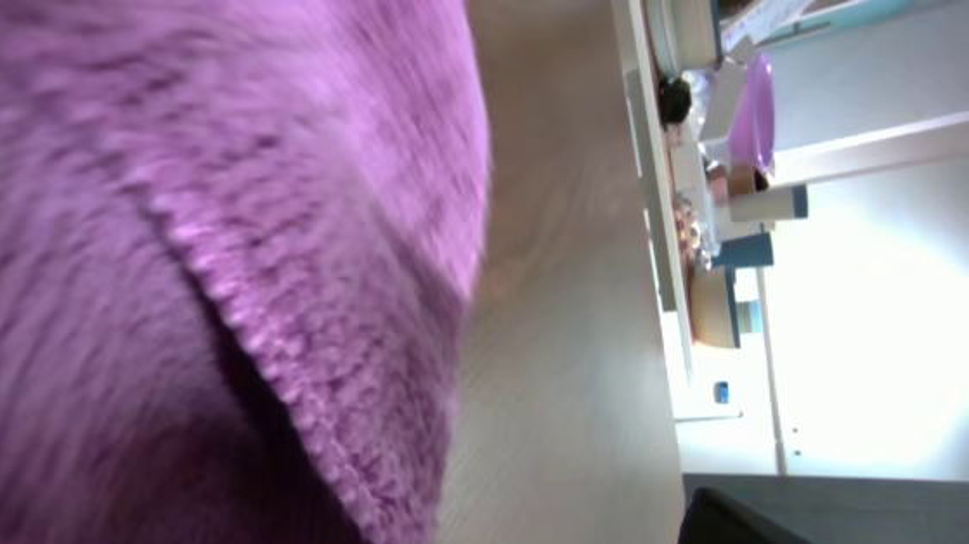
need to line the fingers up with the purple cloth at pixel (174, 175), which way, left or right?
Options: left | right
left

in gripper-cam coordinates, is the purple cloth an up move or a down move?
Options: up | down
up

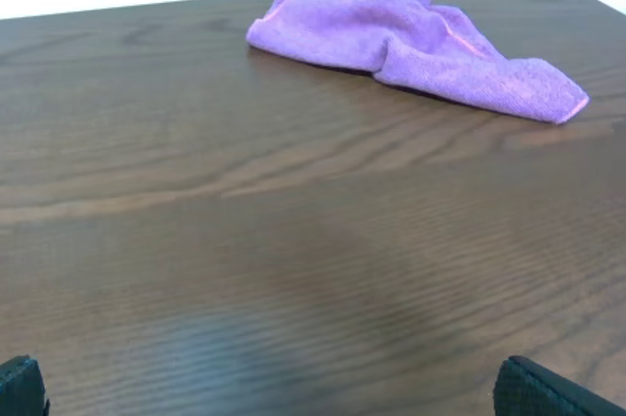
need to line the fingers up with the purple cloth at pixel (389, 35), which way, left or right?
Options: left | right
right

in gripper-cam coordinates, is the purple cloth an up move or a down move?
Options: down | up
up

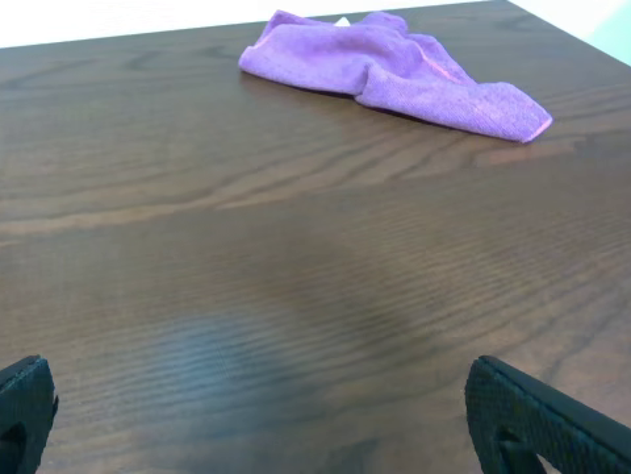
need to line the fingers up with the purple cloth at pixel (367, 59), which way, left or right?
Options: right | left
right

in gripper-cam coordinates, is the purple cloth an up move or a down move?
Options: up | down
up

